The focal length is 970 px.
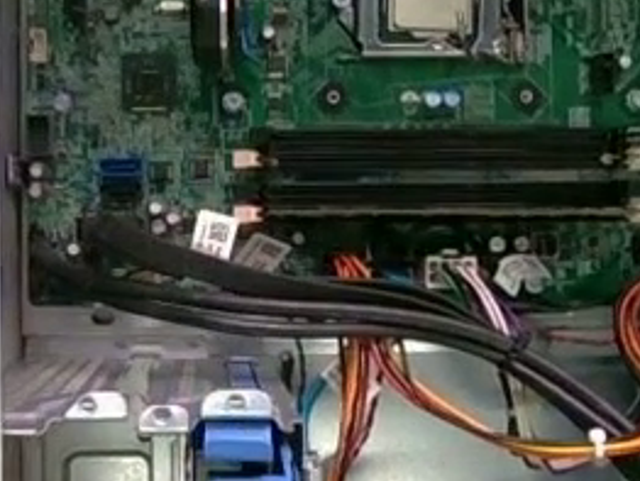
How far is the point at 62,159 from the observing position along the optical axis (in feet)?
1.190

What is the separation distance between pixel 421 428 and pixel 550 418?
0.168 feet

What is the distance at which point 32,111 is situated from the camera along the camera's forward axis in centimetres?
36.2

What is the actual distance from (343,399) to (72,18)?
177 mm

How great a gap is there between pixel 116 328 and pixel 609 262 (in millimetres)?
195

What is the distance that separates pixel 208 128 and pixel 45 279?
8.5cm

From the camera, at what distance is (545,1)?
38.7 cm

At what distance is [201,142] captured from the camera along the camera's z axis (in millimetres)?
370

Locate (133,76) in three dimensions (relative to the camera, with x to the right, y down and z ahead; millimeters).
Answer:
(-72, -63, 366)

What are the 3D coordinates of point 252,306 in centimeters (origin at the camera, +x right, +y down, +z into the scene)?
(-2.1, 2.1, 30.2)

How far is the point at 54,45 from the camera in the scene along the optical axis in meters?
0.363

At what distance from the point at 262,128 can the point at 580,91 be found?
12.5 centimetres

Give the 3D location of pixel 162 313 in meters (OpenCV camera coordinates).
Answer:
(-0.051, 0.023, 0.306)

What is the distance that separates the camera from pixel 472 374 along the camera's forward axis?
1.321 feet

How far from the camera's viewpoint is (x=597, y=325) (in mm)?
392

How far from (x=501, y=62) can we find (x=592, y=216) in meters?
0.068

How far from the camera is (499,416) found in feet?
1.321

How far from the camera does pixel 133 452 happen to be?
1.253 ft
